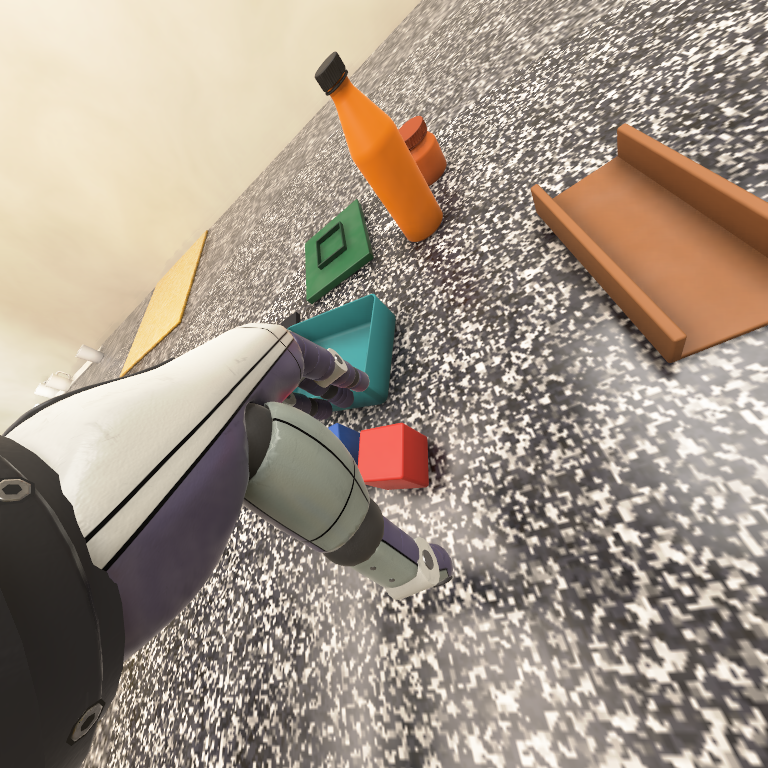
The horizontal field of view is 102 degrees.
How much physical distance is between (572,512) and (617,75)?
0.492 m

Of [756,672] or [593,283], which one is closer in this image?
[756,672]

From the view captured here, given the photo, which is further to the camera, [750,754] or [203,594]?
[203,594]

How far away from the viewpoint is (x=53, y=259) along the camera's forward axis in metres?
1.353

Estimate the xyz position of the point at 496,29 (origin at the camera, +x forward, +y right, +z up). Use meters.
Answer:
(0.571, 0.207, 0.653)

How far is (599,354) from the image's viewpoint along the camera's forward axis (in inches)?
9.99

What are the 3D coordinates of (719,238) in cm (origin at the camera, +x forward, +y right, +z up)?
(23.3, 25.2, 10.9)

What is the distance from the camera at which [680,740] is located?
16.0cm

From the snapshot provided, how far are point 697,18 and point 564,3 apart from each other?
0.257 m

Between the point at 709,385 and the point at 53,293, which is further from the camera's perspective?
the point at 53,293

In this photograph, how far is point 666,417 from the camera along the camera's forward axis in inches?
8.42

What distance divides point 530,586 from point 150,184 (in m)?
1.664

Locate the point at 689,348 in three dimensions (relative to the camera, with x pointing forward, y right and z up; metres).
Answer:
(0.217, 0.214, 0.025)

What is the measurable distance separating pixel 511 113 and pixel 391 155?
9.37 inches

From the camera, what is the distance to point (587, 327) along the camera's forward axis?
268mm

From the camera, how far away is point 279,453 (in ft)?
0.253

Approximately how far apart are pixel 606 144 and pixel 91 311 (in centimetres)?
214.5

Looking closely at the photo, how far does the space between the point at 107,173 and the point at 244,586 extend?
1.533 m

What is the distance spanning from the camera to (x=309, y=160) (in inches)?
35.29

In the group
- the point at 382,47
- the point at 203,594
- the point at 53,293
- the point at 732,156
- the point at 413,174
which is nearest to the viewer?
the point at 732,156

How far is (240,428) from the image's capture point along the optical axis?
7.1cm

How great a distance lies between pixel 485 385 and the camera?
0.986 feet

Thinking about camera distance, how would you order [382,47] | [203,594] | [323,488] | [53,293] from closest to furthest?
[323,488] → [203,594] → [382,47] → [53,293]
